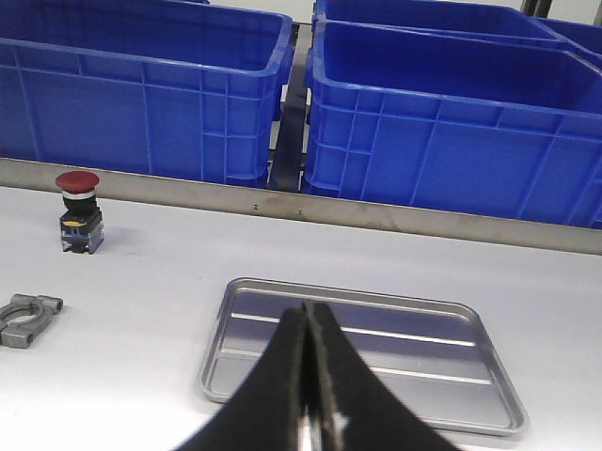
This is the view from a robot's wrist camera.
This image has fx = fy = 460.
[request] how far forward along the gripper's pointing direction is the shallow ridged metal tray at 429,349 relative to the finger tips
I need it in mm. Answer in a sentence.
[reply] In the pointing direction, the distance still to close between the jaws and the shallow ridged metal tray at 429,349 is 233mm.
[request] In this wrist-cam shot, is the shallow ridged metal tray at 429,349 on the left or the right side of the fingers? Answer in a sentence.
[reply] Measured against the claw, the shallow ridged metal tray at 429,349 lies right.
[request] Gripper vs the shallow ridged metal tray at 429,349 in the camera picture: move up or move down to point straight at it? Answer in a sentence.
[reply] Per the wrist feed, pointing the jaws at the shallow ridged metal tray at 429,349 needs a move down.
